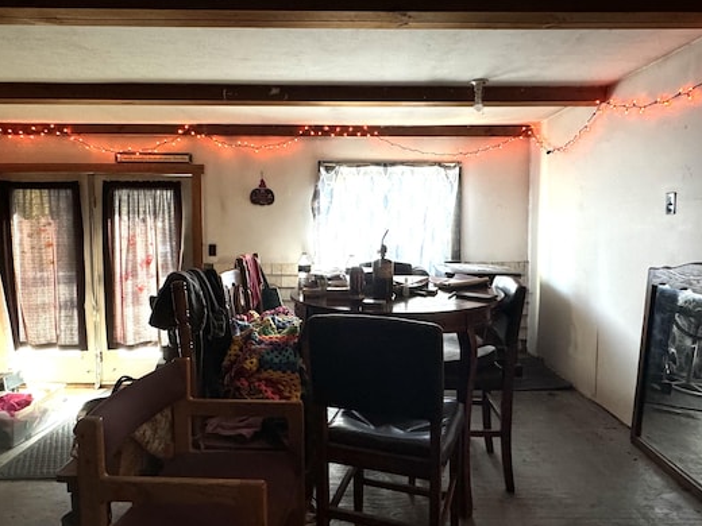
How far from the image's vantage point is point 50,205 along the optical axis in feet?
14.6

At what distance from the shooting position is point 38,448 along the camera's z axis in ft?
10.6

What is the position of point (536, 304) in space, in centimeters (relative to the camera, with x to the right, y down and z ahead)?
(170, 38, 469)

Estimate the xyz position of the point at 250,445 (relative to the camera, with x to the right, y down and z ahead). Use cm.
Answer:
(-48, 87, 247)

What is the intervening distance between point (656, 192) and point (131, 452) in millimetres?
2965

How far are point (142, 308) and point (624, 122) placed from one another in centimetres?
401

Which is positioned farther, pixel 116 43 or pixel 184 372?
pixel 116 43

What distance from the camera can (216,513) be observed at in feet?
4.83

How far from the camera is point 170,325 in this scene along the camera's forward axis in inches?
106

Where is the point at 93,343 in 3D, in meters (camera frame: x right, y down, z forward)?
(-2.25, 0.70, 4.55)

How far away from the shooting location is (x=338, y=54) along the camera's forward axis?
2618 millimetres

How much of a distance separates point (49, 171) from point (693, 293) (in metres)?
4.80

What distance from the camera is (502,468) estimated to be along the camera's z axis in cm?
270

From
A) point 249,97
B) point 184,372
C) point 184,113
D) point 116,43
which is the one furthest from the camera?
point 184,113

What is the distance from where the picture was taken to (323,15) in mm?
1923

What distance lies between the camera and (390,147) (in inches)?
183

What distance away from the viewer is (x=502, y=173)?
4695 mm

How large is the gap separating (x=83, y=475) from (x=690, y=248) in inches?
109

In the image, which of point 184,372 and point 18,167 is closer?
point 184,372

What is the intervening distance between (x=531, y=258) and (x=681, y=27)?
2.86 m

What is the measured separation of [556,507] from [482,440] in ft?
2.56

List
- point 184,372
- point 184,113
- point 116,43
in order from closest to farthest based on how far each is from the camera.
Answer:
point 184,372
point 116,43
point 184,113

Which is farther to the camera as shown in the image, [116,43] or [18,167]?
[18,167]
